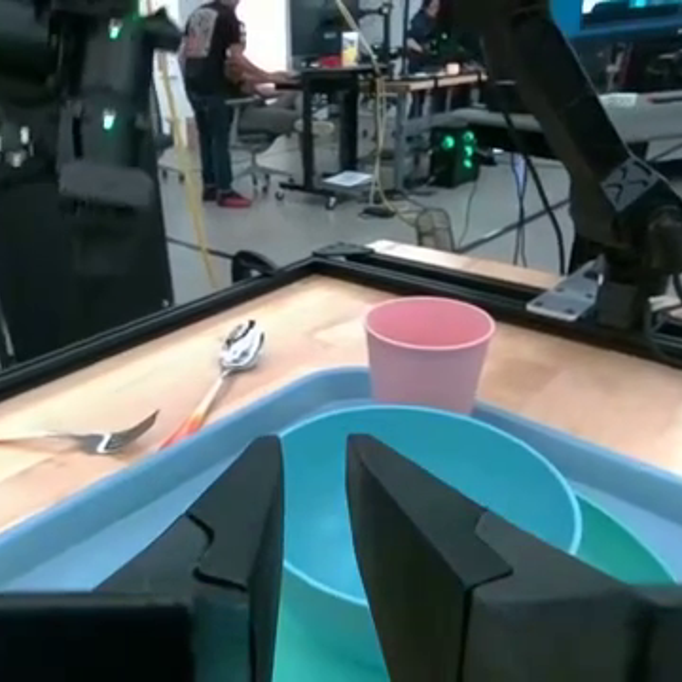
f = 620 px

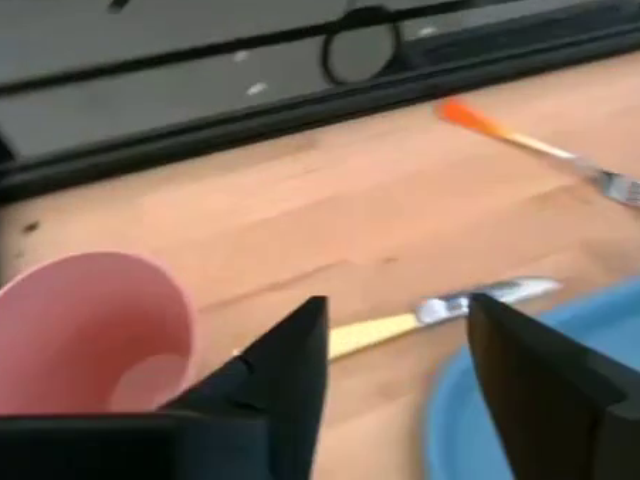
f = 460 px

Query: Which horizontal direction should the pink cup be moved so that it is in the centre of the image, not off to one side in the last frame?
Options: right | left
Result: right
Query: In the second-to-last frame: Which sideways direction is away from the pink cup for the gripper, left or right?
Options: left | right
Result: left
